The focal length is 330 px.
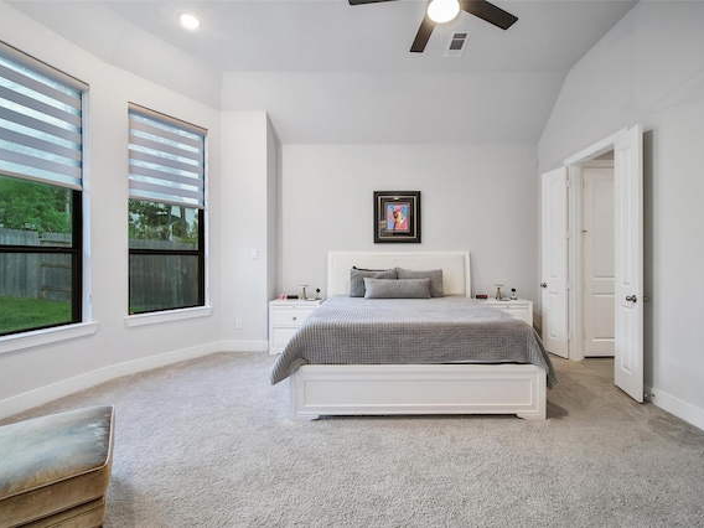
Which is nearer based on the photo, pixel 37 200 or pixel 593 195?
pixel 37 200

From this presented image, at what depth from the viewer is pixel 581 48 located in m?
3.30

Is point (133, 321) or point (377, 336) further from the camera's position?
point (133, 321)

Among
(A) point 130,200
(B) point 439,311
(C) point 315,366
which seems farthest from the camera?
(A) point 130,200

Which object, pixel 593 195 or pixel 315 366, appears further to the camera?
pixel 593 195

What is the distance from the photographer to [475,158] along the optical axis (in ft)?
14.5

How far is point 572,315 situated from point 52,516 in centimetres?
428

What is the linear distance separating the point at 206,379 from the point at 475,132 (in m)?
4.26

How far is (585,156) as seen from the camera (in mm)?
3359

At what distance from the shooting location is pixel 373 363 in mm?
2283

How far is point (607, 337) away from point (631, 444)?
210cm

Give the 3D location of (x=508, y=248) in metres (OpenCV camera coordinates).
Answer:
(2.12, -0.21, 4.43)

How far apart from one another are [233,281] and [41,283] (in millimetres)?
1714

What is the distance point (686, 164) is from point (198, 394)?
13.3 feet

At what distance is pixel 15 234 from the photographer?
252cm

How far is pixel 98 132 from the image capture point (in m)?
2.98

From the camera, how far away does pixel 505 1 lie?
2701 mm

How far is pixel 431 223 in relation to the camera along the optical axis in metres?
4.46

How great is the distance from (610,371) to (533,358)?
1725mm

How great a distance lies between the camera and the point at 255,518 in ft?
4.67

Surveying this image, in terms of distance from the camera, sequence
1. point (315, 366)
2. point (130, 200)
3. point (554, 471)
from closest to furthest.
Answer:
point (554, 471) < point (315, 366) < point (130, 200)

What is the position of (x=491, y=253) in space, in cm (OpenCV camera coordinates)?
(189, -14, 444)

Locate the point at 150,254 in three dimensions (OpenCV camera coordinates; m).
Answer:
(-2.15, -0.10, 3.50)
